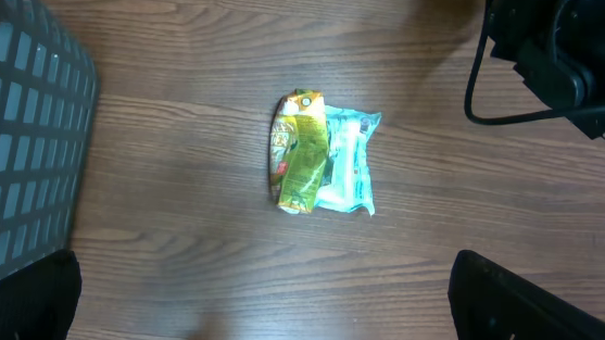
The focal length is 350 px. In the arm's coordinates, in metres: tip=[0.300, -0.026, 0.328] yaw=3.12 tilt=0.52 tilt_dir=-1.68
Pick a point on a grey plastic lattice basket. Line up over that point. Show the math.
Grey plastic lattice basket: pixel (4, 79)
Going straight down, the gripper lands at: (242, 190)
Error right in the image ≈ -0.160 m
Error up in the image ≈ 0.084 m
Image right, in the arm's axes = (cos(yaw), sin(yaw)) = (cos(3.12), sin(3.12)) = (-1.000, 0.022)
Image up, in the arm's axes = (-sin(yaw), cos(yaw)) = (-0.022, -1.000)
Move = error right × image right + error up × image up = -0.160 × (-1.000, 0.022) + 0.084 × (-0.022, -1.000) = (0.158, -0.088) m
Target = tip + move = (0.300, -0.026) + (0.158, -0.088) = (0.458, -0.114) m
Length of the move = √(0.158² + (-0.088)²) = 0.181 m
Lined up already (within 0.02 m)? 0.181 ≥ 0.02, so no
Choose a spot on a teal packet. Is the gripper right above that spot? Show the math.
Teal packet: pixel (345, 192)
Going straight down, the gripper lands at: (242, 190)
Error right in the image ≈ 0.116 m
Error up in the image ≈ 0.001 m
Image right, in the arm's axes = (cos(yaw), sin(yaw)) = (cos(3.12), sin(3.12)) = (-1.000, 0.022)
Image up, in the arm's axes = (-sin(yaw), cos(yaw)) = (-0.022, -1.000)
Move = error right × image right + error up × image up = 0.116 × (-1.000, 0.022) + 0.001 × (-0.022, -1.000) = (-0.116, 0.002) m
Target = tip + move = (0.300, -0.026) + (-0.116, 0.002) = (0.184, -0.024) m
Length of the move = √((-0.116)² + 0.002²) = 0.116 m
Lined up (within 0.02 m)? 0.116 ≥ 0.02, so no
